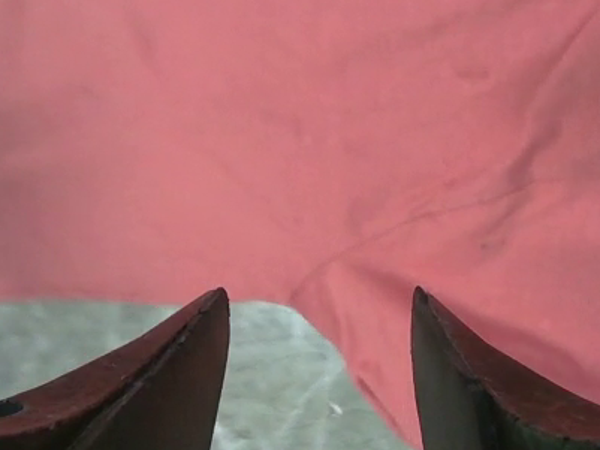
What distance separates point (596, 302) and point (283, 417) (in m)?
0.180

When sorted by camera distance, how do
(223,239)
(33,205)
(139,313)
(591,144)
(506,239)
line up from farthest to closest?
(33,205)
(139,313)
(223,239)
(506,239)
(591,144)

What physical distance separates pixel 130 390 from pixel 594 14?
215mm

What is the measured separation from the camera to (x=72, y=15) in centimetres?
35.4

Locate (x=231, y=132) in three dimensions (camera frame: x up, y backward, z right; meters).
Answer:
(0.048, -0.312, -0.036)

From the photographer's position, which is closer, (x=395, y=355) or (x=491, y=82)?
(x=491, y=82)

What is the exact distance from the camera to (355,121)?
0.275 metres

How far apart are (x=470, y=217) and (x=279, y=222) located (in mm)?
100

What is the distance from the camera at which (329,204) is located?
0.290 meters

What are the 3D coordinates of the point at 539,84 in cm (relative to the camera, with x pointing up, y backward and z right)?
(5.6, -23.0, 9.6)

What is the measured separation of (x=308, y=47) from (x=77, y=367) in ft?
0.911

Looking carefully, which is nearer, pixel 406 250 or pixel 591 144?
pixel 591 144

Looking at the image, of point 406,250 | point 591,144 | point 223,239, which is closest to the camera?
point 591,144

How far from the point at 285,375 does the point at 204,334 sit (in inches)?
8.23

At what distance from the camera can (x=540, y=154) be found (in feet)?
0.772

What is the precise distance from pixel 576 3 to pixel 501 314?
131mm

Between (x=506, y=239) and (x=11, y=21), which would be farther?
(x=11, y=21)

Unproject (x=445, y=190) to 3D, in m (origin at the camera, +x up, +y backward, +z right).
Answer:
(0.015, -0.259, 0.065)

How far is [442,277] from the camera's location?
26.7 cm

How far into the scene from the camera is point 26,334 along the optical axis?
439 mm

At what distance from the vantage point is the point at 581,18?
218 millimetres

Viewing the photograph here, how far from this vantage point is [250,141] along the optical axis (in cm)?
30.6

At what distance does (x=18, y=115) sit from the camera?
15.55 inches
